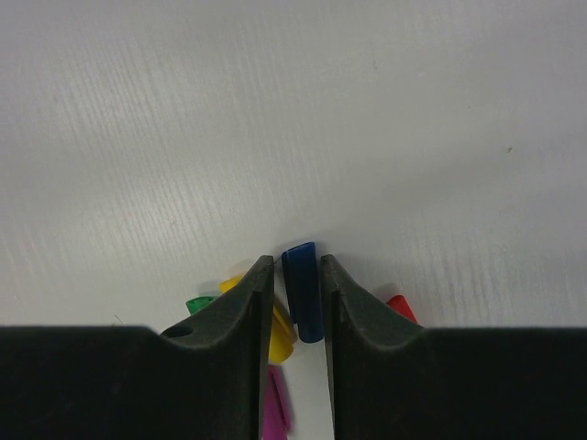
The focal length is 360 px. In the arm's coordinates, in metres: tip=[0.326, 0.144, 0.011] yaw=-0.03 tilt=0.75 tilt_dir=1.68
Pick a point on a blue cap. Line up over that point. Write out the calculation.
Blue cap: at (300, 266)
Going straight down, the gripper lands at: (296, 263)
Gap right in the picture: about 0.002 m
Gap up in the picture: about -0.001 m
Picture right, in the arm's axes = (cos(yaw), sin(yaw)) = (cos(-0.03), sin(-0.03)) = (1.000, -0.030)
Picture up, in the arm's axes = (-sin(yaw), cos(yaw)) = (0.030, 1.000)
Move = gap right * picture right + gap up * picture up = 0.002 * (1.000, -0.030) + (-0.001) * (0.030, 1.000) = (0.002, -0.001) m
Target = tip + move = (0.326, 0.144) + (0.002, -0.001) = (0.328, 0.143) m
Length of the move = sqrt(0.002^2 + (-0.001)^2) = 0.002 m
Lined up before moving (within 0.02 m)? 0.002 < 0.02, so yes
